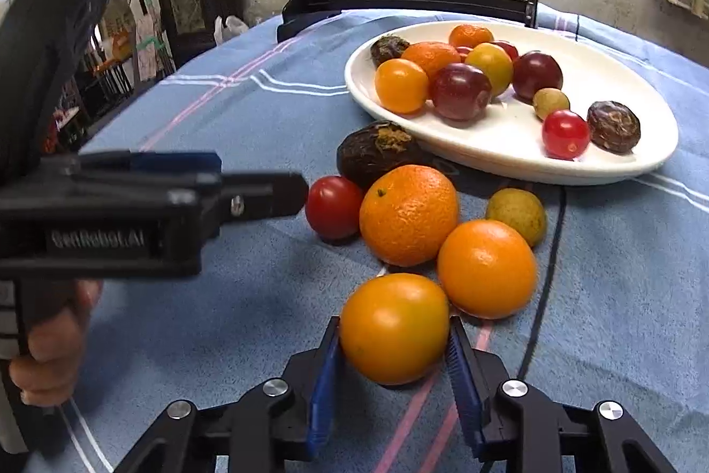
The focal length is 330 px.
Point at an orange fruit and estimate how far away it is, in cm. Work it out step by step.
Position in the image: (410, 210)
Endpoints: (378, 257), (437, 171)
Size in pixels = sqrt((437 - 378)**2 + (257 - 171)**2) = 104 px
Real size ~ 4.3 cm
Depth = focal length * real size / size in pixels = 330 * 4.3 / 104 = 13.6 cm
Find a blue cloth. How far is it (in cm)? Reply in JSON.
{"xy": [666, 263], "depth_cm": 13.1}
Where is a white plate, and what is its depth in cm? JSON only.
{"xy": [523, 157], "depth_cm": 13.5}
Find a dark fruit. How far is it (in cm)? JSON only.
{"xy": [461, 89], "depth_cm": 18.1}
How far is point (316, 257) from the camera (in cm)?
15.4
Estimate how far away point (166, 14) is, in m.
1.118
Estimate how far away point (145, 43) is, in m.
1.104
